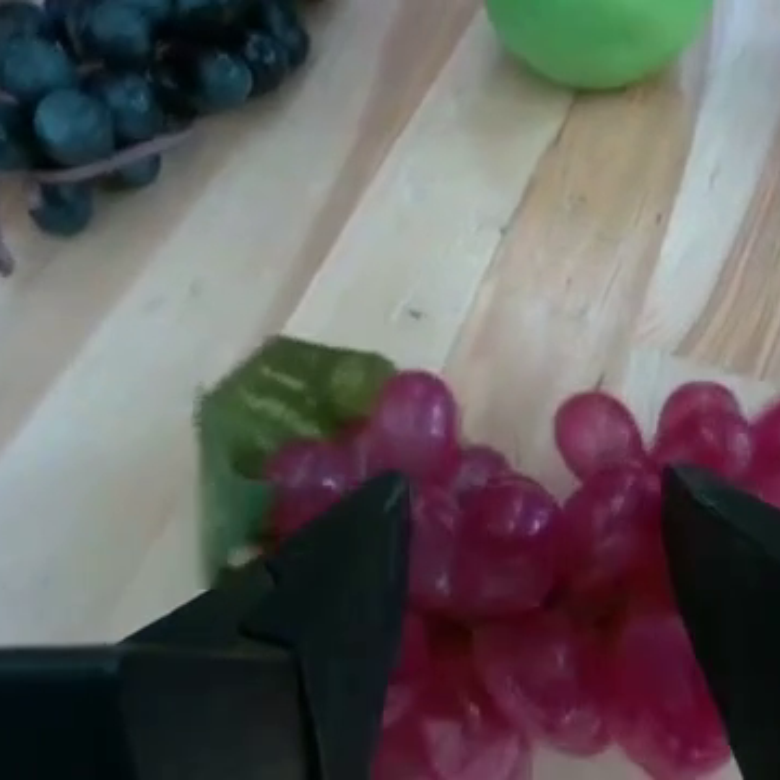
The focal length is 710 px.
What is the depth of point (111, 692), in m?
0.034
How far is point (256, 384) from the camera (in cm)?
12.7
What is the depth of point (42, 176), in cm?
17.8
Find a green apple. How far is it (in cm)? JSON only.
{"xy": [596, 44], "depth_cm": 19.9}
